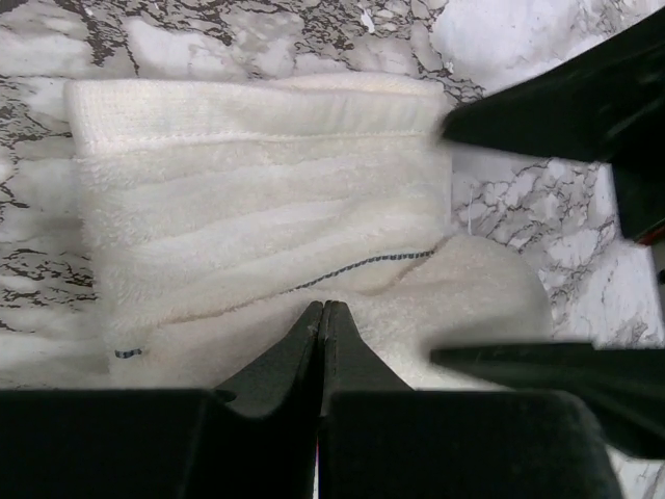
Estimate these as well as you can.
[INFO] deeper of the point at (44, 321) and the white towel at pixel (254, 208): The white towel at pixel (254, 208)
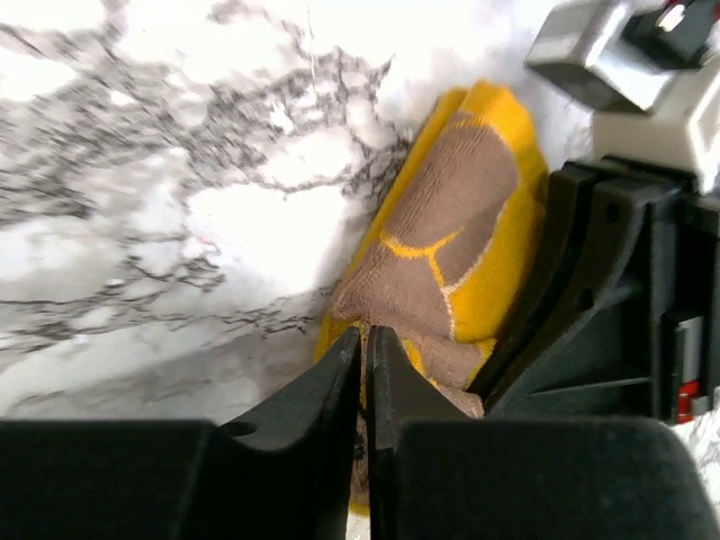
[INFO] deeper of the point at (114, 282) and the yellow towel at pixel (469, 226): The yellow towel at pixel (469, 226)
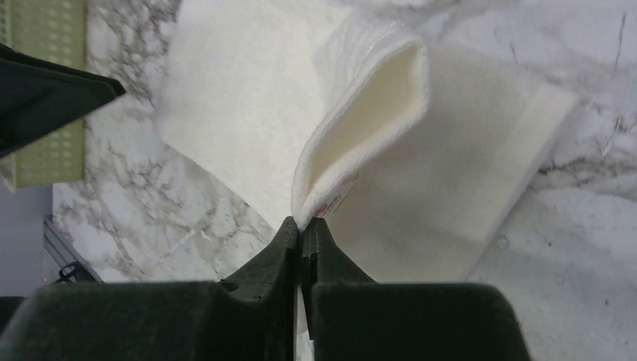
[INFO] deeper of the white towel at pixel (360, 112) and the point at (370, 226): The point at (370, 226)
